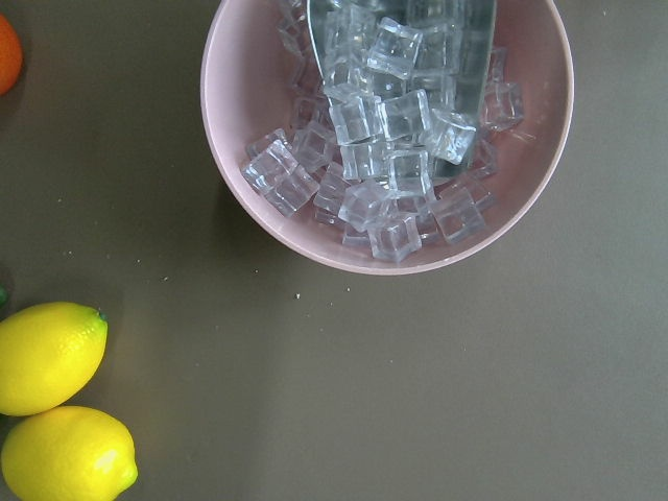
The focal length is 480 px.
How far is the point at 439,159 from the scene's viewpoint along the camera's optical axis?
272mm

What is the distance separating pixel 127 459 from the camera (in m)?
0.320

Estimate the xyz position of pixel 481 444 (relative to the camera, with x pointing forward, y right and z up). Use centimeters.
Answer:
(35.9, 10.9, -14.5)

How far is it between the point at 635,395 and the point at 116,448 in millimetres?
370

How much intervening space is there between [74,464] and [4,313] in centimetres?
13.5

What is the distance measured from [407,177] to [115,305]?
0.776 ft

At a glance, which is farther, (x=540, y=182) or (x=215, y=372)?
(x=215, y=372)

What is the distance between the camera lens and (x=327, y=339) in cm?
35.8

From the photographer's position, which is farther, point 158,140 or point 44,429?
point 158,140

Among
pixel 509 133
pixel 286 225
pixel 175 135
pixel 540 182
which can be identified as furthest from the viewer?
pixel 175 135

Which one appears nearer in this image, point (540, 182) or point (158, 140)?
point (540, 182)

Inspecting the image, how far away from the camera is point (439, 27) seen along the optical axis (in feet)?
0.862

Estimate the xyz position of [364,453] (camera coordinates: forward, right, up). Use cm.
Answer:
(35.9, 2.2, -15.2)

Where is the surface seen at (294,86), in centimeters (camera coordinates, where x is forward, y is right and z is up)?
(33.0, -2.8, 11.1)

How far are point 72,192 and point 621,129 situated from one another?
0.407 meters

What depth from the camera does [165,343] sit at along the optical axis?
0.359 meters

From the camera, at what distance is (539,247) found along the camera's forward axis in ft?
1.168

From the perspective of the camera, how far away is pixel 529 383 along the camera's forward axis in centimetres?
35.8

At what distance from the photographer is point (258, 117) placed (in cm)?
31.4

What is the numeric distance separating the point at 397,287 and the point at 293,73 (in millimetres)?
168

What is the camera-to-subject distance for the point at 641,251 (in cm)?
35.6

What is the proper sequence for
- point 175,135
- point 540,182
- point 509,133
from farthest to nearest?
1. point 175,135
2. point 509,133
3. point 540,182

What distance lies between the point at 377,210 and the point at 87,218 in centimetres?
22.2
